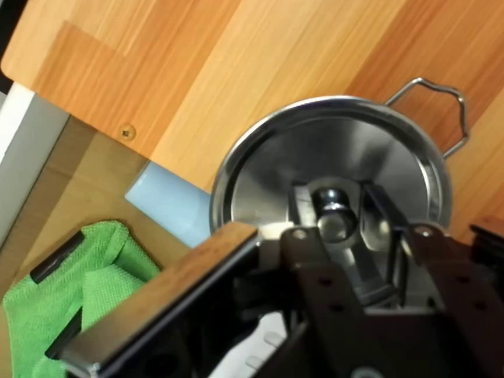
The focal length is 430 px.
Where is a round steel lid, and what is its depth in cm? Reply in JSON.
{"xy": [339, 136], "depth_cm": 17.6}
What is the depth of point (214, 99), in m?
0.20
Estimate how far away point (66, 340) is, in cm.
30.7
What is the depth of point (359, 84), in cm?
19.3
